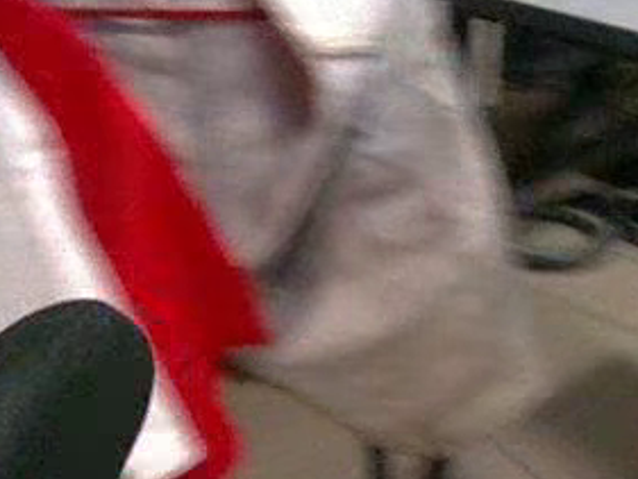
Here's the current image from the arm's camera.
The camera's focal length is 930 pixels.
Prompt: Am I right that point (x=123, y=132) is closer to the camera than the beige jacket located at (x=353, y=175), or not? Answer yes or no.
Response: yes

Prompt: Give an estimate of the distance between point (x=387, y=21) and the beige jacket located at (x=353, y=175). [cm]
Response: about 10.9 centimeters

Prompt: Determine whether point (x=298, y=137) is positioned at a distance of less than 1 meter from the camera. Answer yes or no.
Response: yes

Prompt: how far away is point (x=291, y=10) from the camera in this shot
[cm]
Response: about 51.6 centimeters

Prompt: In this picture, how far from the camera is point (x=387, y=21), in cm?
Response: about 53.0 centimeters

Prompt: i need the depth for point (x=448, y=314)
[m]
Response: about 0.663 meters

